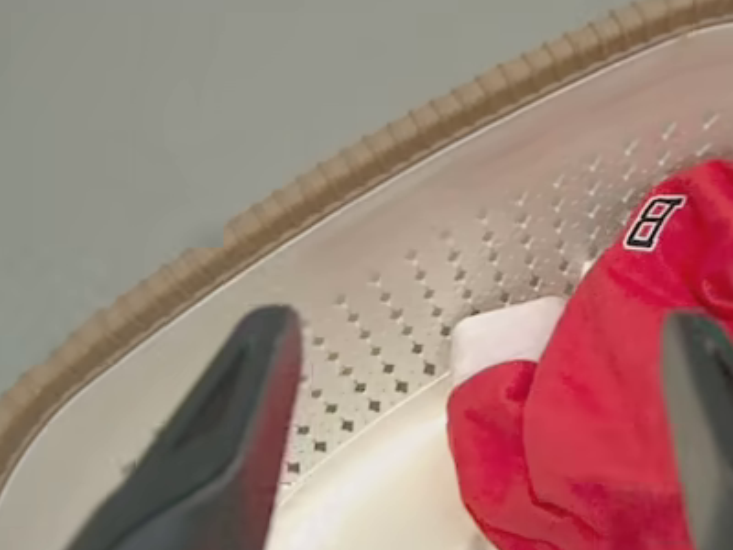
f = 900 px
[INFO] the spot at (x=404, y=426)-the spot at (x=451, y=231) closer to camera: the spot at (x=451, y=231)
[INFO] nearest to cam (the spot at (x=244, y=30)|the spot at (x=411, y=503)): the spot at (x=411, y=503)
[INFO] depth order the spot at (x=325, y=200) vs the spot at (x=356, y=484) - farther: the spot at (x=356, y=484)
[INFO] the spot at (x=713, y=184) depth value: 26 cm
[INFO] Euclidean the spot at (x=411, y=503)–the spot at (x=325, y=200): 16 cm
[INFO] Euclidean the spot at (x=713, y=184)–the spot at (x=356, y=484): 18 cm
